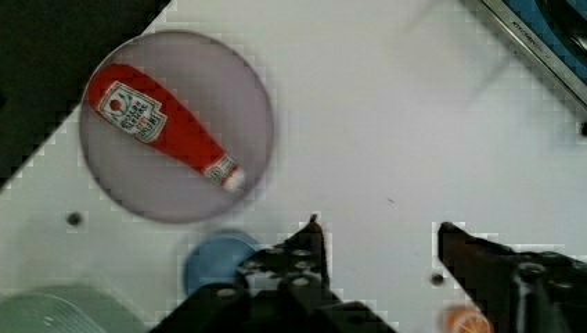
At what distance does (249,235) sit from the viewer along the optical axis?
1.590 ft

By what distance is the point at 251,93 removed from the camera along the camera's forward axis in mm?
483

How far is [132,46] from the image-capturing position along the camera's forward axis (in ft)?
1.568

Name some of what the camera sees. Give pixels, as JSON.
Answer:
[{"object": "oven", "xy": [547, 35]}]

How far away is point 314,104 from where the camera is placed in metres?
0.488

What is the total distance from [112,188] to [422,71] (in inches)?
14.76

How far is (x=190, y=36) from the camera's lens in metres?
0.482

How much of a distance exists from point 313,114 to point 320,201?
10.0cm

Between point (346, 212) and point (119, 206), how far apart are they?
256mm

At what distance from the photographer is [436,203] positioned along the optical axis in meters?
0.486

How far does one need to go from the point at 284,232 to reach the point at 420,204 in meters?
0.157

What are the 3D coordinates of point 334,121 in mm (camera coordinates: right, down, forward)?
(39, -46, 487)

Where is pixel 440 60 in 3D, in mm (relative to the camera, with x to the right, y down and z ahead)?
(161, -116, 490)

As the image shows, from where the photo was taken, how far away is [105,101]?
0.443 metres

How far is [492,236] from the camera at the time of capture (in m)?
0.486
